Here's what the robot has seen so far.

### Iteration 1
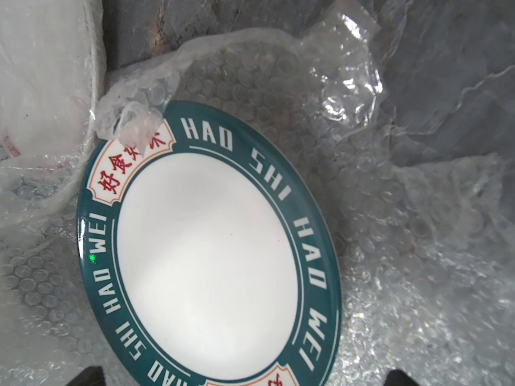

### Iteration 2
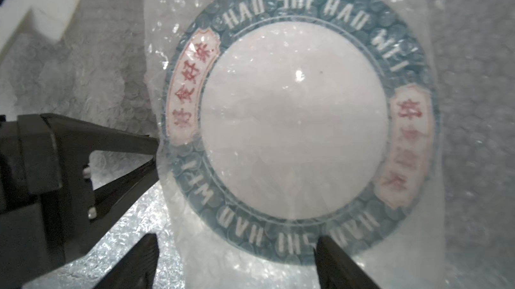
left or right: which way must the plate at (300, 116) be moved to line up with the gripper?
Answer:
left
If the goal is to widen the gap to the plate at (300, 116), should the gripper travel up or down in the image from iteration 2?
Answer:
down
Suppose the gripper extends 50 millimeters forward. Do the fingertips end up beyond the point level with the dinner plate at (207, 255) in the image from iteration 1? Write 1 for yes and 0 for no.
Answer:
0
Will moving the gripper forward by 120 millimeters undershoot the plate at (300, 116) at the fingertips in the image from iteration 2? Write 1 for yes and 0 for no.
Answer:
0
